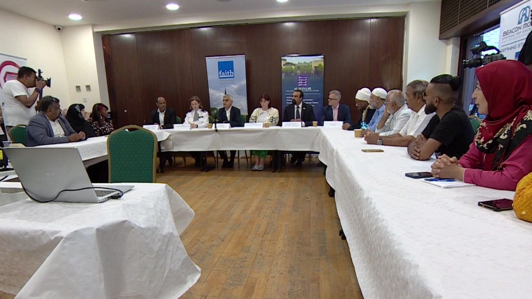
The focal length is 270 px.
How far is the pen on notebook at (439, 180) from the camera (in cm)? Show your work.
Endpoints: (424, 179), (455, 180)
Real size: about 12.5 cm
Size in pixels = sqrt((455 - 424)^2 + (180 - 179)^2) = 31 px
Distance = focal length * real size / size in pixels = 270 * 12.5 / 31 = 108.9 cm
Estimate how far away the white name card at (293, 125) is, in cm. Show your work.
Endpoints: (281, 124), (301, 124)
Real size: about 28.9 cm
Size in pixels = 301 - 281 = 20 px
Distance = focal length * real size / size in pixels = 270 * 28.9 / 20 = 390.1 cm
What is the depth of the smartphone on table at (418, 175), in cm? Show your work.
Endpoints: (405, 176), (432, 174)
Real size: about 11.7 cm
Size in pixels = sqrt((432 - 405)^2 + (176 - 174)^2) = 27 px
Distance = focal length * real size / size in pixels = 270 * 11.7 / 27 = 117.0 cm
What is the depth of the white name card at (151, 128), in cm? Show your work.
Endpoints: (143, 127), (159, 127)
Real size: about 24.9 cm
Size in pixels = 159 - 143 = 16 px
Distance = focal length * real size / size in pixels = 270 * 24.9 / 16 = 420.2 cm
